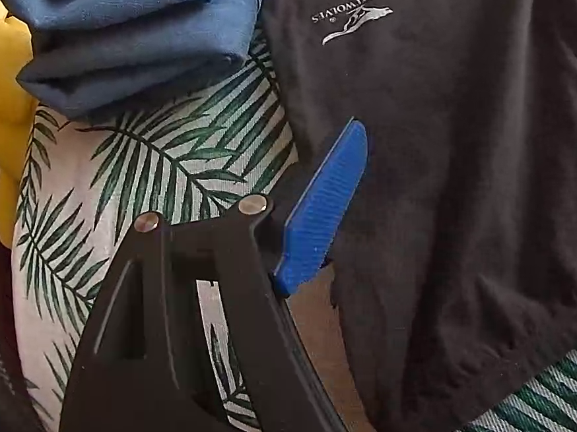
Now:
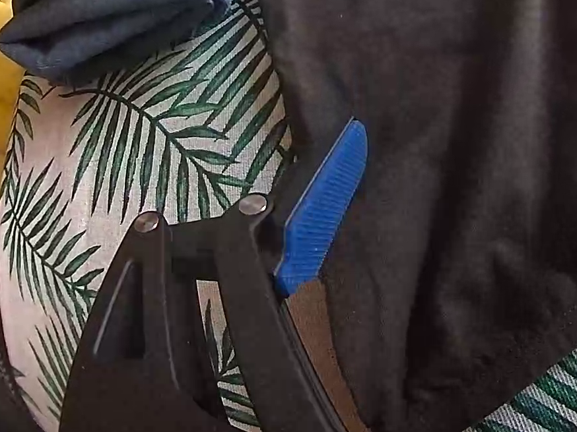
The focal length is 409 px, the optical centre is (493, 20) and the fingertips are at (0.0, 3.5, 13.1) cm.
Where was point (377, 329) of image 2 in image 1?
[380, 341]
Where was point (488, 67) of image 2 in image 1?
[477, 121]
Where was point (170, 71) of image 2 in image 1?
[189, 117]
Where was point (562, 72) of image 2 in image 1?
[543, 126]
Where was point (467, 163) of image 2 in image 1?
[459, 205]
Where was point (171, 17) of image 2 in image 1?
[190, 69]
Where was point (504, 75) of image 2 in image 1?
[492, 128]
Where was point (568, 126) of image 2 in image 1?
[548, 175]
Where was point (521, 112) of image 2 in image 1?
[507, 161]
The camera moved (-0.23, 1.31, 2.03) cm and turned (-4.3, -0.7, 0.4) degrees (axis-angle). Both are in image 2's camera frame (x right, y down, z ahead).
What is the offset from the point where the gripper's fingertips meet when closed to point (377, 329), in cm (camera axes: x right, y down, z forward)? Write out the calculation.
In image 1: (380, 341)
Lens distortion: too large to triangulate
Depth by eye ≈ 8.1 cm
Right of the camera ≈ -3.1 cm
Down from the camera ≈ 8.1 cm
Offset = (right, down, depth) - fingertips = (-3.1, 8.1, 8.1) - (0.0, 3.5, 13.1) = (-3.1, 4.6, -5.0) cm
If I closed now, would that point be between the fingertips? no
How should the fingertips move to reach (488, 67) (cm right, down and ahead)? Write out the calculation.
In image 1: (477, 121)
Lens distortion: too large to triangulate
Depth by eye ≈ 14.3 cm
Right of the camera = (x - centre x) · depth / focal length = (488 - 493) · 14.3 / 409 = -0.2 cm
Down from the camera = (y - centre y) · depth / focal length = (67 - 20) · 14.3 / 409 = 1.6 cm
Offset = (right, down, depth) - fingertips = (-0.2, 1.6, 14.3) - (0.0, 3.5, 13.1) = (-0.2, -1.9, 1.2) cm
If I closed now, would that point be between the fingertips? no
